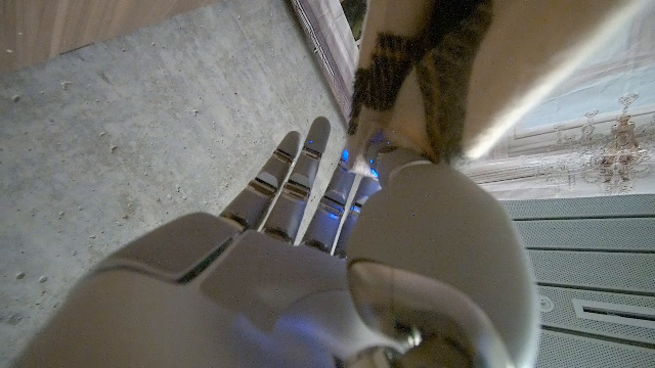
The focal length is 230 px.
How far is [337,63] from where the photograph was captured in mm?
707

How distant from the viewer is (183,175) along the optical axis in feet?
1.381

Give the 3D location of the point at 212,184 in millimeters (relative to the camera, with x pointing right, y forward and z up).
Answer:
(-244, 463, 14)

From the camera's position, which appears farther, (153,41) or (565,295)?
(565,295)

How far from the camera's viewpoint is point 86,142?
12.67 inches

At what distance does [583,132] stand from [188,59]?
0.927 meters

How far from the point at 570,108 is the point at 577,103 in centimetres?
1.4

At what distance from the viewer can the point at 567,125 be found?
0.575 m

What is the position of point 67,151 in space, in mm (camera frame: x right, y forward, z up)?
(-356, 306, 50)

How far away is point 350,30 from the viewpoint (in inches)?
24.83

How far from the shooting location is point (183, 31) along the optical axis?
44.3 cm

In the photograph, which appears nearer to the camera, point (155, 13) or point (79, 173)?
point (79, 173)

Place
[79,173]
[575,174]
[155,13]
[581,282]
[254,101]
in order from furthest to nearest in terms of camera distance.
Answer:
[581,282] → [575,174] → [254,101] → [155,13] → [79,173]

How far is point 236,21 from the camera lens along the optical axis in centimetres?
54.3

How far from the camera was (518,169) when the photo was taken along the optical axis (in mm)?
693

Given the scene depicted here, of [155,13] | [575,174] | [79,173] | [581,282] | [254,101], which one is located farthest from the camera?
[581,282]

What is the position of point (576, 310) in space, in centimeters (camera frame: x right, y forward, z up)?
(112.4, 104.6, -50.3)

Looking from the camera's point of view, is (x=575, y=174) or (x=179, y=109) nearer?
(x=179, y=109)

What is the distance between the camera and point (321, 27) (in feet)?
2.137

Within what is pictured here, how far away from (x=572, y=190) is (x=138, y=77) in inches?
42.18

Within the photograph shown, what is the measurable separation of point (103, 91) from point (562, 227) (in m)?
1.860

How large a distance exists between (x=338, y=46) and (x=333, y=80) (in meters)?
0.098

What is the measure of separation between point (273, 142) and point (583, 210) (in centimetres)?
164.0
